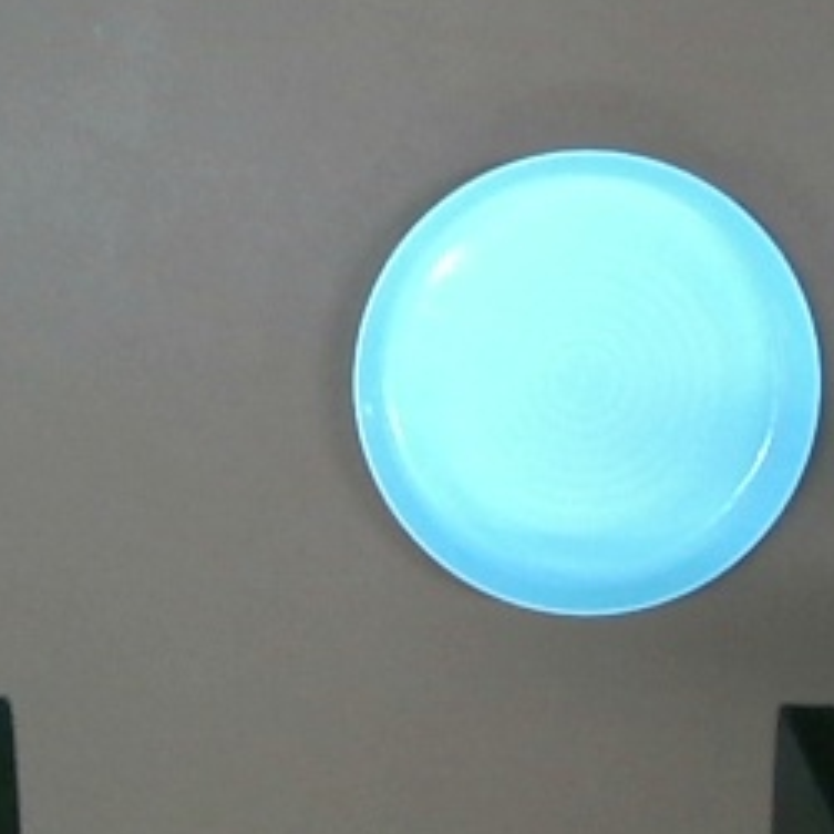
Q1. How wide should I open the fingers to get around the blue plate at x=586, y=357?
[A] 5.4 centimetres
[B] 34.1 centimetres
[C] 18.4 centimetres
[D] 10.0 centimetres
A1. C

